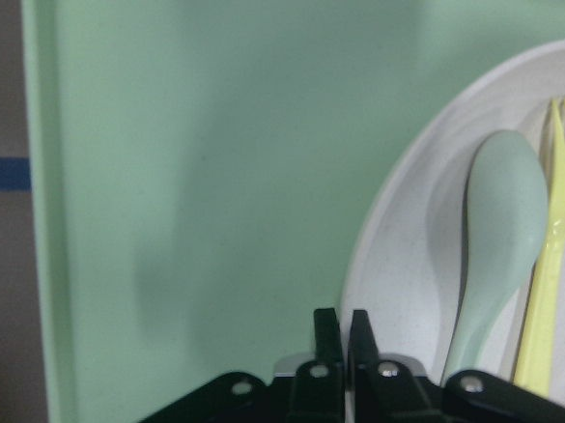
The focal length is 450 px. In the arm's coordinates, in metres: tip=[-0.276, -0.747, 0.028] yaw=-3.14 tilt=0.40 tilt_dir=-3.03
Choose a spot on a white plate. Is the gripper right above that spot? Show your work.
White plate: at (403, 277)
Spot straight below the gripper: (310, 313)
Offset right in the image ≈ 0.026 m
Offset up in the image ≈ 0.020 m
Image right, in the arm's axes = (cos(yaw), sin(yaw)) = (cos(-3.14), sin(-3.14)) = (-1.000, -0.002)
Image up, in the arm's axes = (-sin(yaw), cos(yaw)) = (0.002, -1.000)
Move = offset right × image right + offset up × image up = 0.026 × (-1.000, -0.002) + 0.020 × (0.002, -1.000) = (-0.026, -0.020) m
New position = tip + move = (-0.276, -0.747) + (-0.026, -0.020) = (-0.302, -0.767) m
Distance to move = √((-0.026)² + (-0.020)²) = 0.033 m
Lined up (within 0.02 m)? 0.033 ≥ 0.02, so no
